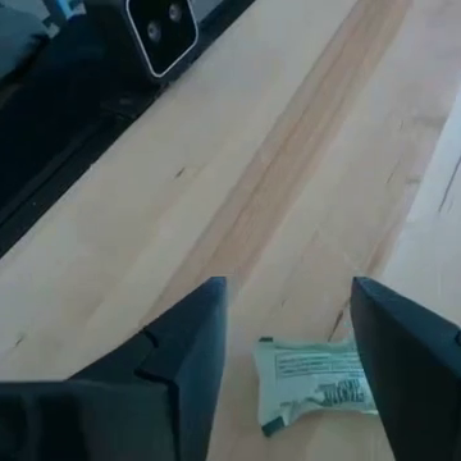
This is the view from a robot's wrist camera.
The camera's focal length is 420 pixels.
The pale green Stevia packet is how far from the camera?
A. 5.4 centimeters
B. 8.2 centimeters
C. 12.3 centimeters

C. 12.3 centimeters

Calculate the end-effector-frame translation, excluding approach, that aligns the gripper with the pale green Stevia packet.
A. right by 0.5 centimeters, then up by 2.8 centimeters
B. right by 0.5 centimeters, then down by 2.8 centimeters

B. right by 0.5 centimeters, then down by 2.8 centimeters

